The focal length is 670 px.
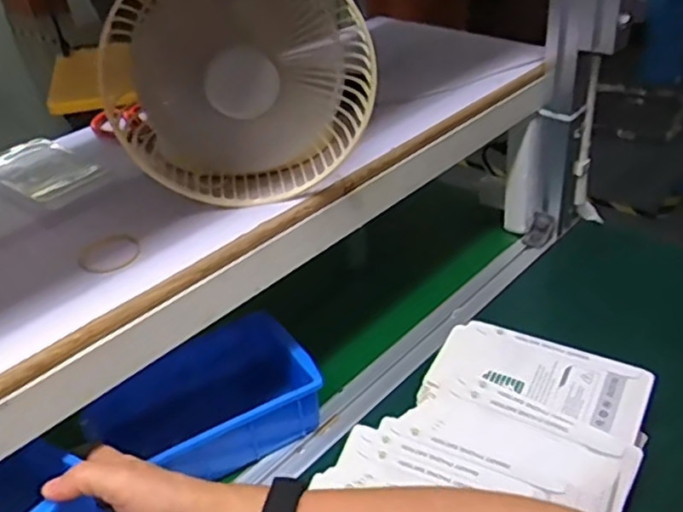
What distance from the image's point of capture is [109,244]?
19.72 inches

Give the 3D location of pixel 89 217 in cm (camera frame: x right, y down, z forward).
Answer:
(-22.3, -3.4, 59.9)

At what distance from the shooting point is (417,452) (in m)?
0.560

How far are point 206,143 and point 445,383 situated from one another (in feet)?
0.997

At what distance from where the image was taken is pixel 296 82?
558mm

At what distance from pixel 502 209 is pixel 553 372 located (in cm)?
35.4

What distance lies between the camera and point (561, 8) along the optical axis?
713 millimetres

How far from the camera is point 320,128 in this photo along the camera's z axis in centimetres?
56.7

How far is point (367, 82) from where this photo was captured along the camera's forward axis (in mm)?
522

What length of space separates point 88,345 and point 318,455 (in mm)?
259

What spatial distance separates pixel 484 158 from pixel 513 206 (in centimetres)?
8.3

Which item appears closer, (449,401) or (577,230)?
(449,401)

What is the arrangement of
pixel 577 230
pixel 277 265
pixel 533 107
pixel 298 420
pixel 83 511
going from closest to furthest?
pixel 83 511 → pixel 277 265 → pixel 298 420 → pixel 533 107 → pixel 577 230

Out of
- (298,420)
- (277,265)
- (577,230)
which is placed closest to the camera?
(277,265)

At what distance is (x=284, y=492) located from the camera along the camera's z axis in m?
0.433

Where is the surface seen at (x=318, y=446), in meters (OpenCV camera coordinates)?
(-0.021, 0.178, 0.622)

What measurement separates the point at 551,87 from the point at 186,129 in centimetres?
43.7

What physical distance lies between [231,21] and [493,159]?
484 mm

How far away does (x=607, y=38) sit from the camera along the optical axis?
2.308ft

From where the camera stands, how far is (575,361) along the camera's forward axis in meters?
0.594

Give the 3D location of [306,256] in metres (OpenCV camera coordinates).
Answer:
(-0.030, 0.000, 0.565)

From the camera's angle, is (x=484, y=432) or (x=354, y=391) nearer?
(x=484, y=432)

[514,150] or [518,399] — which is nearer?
[518,399]
